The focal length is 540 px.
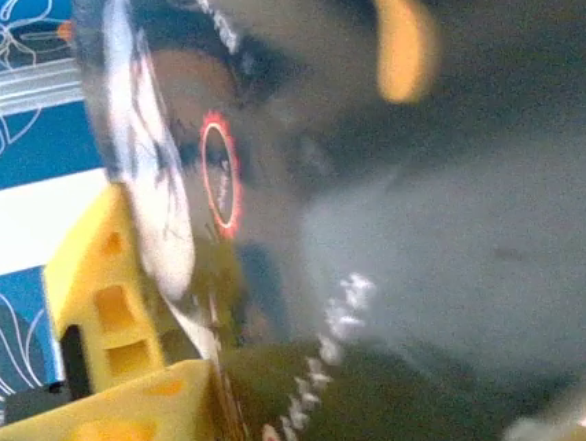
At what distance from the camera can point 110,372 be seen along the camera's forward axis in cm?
13.4

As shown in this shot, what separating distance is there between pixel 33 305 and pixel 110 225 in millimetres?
620

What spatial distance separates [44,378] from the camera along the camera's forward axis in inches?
26.30

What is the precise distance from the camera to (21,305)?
676 mm

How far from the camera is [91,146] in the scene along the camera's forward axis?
2.353 feet

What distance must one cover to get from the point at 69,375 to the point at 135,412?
2.55 inches

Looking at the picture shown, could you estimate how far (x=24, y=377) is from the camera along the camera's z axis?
0.664 m

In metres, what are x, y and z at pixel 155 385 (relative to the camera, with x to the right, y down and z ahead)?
(-0.020, 0.025, 0.082)

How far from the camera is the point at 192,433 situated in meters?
0.071

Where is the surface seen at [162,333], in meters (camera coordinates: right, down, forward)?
(-0.032, 0.027, 0.132)

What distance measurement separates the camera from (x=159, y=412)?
7.4cm

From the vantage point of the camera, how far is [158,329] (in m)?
0.135

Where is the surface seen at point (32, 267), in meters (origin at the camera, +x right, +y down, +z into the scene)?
(-0.331, 0.059, 0.685)

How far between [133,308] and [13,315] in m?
0.625

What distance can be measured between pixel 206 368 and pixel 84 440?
0.025 m

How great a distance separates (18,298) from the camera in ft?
2.220
